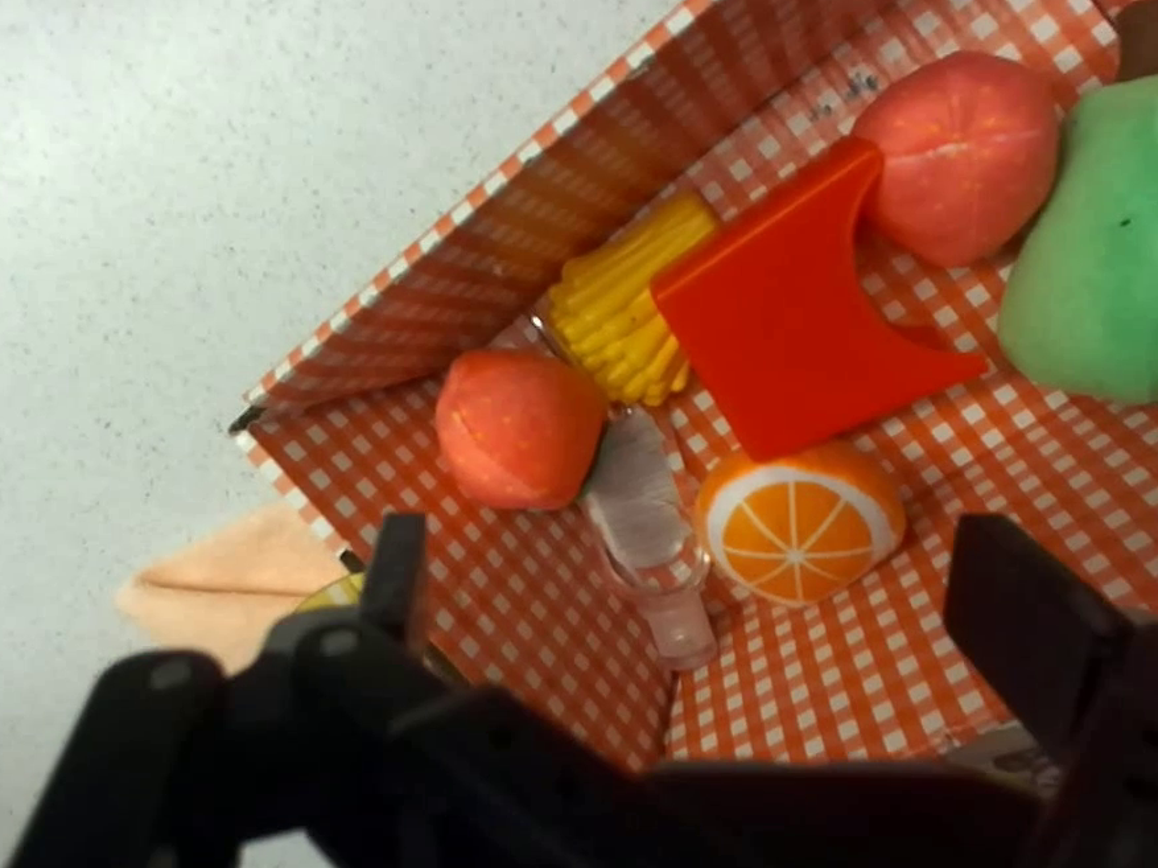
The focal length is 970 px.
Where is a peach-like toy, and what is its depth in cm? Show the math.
Pixel: (957, 157)
Opposite edges: (945, 58), (984, 259)
Size in pixels = sqrt((984 - 945)**2 + (259 - 58)**2) = 205 px
True size ~ 5.2 cm
Depth = focal length * true size / size in pixels = 970 * 5.2 / 205 = 24.6 cm
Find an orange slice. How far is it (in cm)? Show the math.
Pixel: (796, 531)
Opposite edges: (700, 538), (905, 514)
Size in pixels = sqrt((905 - 700)**2 + (538 - 514)**2) = 206 px
True size ~ 5.9 cm
Depth = focal length * true size / size in pixels = 970 * 5.9 / 206 = 27.8 cm
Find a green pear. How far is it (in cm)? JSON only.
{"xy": [1156, 239], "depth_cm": 22.3}
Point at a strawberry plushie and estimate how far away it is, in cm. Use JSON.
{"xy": [522, 427], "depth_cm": 27.0}
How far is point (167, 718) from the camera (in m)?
0.101
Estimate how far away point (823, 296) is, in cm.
25.7
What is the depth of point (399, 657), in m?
0.114
